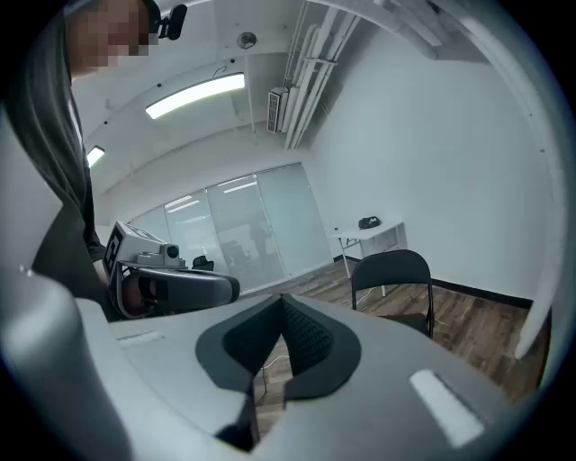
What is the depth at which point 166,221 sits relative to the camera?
2.45m

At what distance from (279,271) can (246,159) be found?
2.51 meters

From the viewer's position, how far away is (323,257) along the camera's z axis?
9.751 ft

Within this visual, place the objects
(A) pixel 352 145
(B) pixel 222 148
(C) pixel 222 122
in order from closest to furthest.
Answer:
(A) pixel 352 145, (C) pixel 222 122, (B) pixel 222 148

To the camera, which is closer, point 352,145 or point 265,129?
point 352,145

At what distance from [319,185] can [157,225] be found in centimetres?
378.4

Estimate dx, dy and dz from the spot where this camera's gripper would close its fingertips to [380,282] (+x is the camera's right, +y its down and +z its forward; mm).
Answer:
(567, 265, 569)

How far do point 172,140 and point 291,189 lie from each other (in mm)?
2844

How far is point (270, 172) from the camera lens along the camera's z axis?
2852 mm

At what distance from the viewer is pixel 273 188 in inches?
112.17

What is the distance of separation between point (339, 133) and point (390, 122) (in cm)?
93.9

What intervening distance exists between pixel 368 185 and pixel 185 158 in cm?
362.4

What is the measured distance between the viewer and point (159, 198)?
238.4cm

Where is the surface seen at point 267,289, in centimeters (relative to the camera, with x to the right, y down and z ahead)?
(-34.5, 124.2, 261.4)

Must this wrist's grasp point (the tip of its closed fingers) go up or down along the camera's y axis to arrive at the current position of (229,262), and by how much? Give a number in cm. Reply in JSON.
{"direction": "down", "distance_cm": 65.6}

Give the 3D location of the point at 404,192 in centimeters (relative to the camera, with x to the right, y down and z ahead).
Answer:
(133.5, -40.1, 120.8)

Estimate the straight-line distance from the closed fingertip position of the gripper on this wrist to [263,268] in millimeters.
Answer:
2804

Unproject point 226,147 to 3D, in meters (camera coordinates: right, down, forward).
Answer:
(-1.299, -1.803, 2.644)

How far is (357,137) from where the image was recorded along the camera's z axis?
1556mm

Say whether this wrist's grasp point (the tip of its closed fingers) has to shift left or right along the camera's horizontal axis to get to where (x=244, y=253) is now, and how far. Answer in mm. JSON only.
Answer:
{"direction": "left", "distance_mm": 825}

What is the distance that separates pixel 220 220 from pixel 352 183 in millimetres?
2554

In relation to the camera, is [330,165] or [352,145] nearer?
[352,145]

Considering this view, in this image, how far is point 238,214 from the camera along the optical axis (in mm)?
2720

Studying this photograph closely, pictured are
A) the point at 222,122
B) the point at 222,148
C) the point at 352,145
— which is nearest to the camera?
the point at 352,145

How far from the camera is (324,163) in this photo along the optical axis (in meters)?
2.59

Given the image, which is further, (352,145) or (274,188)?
(274,188)

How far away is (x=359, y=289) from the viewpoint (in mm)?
739
